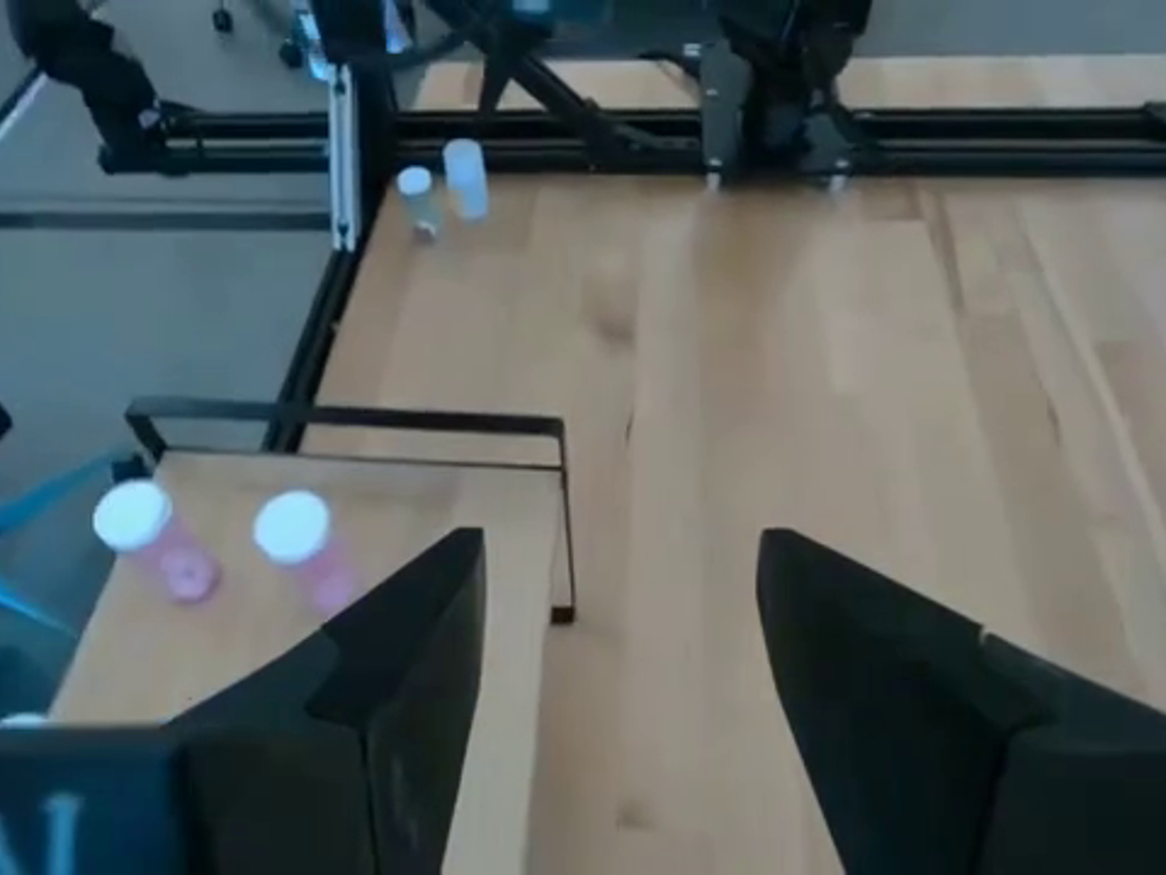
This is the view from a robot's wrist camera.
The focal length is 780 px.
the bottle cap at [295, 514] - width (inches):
1
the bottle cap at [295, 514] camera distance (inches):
11
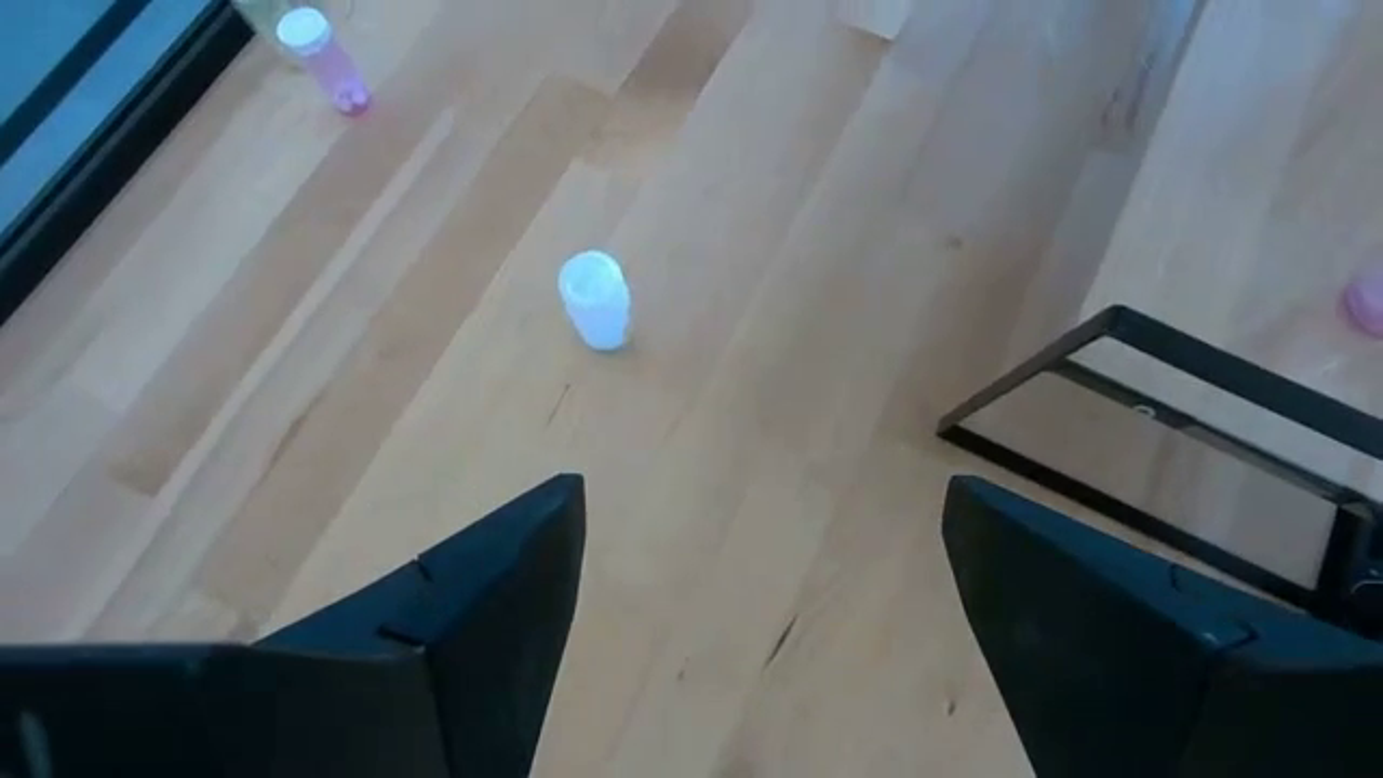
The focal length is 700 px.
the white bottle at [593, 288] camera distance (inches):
14
